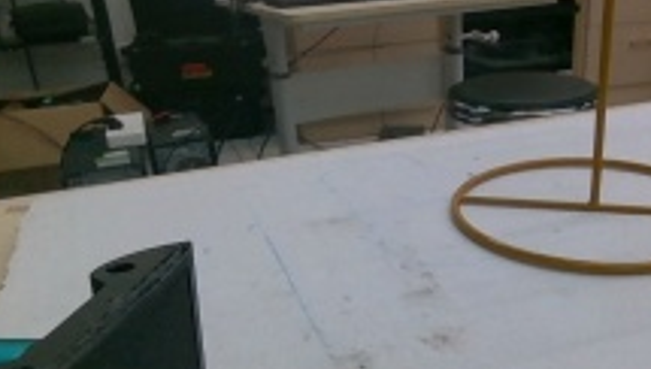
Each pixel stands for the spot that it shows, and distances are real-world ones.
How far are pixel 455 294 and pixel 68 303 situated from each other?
0.181 meters

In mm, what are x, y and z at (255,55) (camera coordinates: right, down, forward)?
(-277, -527, 2850)

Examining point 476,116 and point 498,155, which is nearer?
point 498,155

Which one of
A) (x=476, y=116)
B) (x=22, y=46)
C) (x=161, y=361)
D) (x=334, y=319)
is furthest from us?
(x=22, y=46)

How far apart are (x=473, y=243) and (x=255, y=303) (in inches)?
4.63

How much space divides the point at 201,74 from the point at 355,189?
2548mm

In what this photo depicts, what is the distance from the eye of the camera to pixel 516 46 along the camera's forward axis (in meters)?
2.872

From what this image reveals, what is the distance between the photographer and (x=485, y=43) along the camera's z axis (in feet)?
9.306

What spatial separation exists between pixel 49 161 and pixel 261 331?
240.9 centimetres

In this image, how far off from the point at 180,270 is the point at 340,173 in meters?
0.368

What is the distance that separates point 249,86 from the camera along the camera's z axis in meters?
2.887

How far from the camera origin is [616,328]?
0.251m

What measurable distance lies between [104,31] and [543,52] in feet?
6.162

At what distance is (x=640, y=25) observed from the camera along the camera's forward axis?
9.407ft

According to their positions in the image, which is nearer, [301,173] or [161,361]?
[161,361]

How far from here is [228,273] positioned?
1.093 feet

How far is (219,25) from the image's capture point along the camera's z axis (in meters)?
2.994

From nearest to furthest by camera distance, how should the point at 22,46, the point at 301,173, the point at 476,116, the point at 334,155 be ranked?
the point at 301,173 < the point at 334,155 < the point at 476,116 < the point at 22,46

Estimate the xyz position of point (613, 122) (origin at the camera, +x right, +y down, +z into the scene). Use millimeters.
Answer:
(239, -52, 528)

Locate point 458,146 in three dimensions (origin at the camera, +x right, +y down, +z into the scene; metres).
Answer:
(0.102, -0.028, 0.497)

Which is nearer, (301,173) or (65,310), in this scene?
(65,310)

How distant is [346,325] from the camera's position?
27.7cm

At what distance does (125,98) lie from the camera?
107.12 inches
